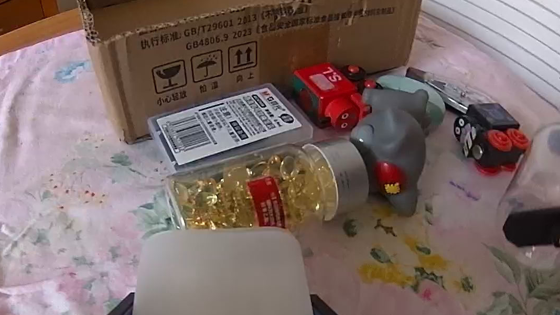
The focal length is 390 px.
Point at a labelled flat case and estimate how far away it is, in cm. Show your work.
Position in the image: (229, 122)
Opposite edges: (158, 141), (296, 110)
Apparent size = √((296 − 158)² + (141 − 110)²) = 141 px
True size ≈ 8.5 cm
Depth = focal length × true size ÷ apparent size = 390 × 8.5 ÷ 141 = 23.5 cm
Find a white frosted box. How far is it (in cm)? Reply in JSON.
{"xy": [224, 303], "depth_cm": 12.2}
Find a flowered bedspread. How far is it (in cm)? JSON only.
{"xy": [20, 193], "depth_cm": 22.2}
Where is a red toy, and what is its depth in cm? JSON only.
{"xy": [326, 93], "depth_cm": 23.5}
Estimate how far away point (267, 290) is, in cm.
12.6
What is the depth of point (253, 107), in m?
0.235
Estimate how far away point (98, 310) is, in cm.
17.5
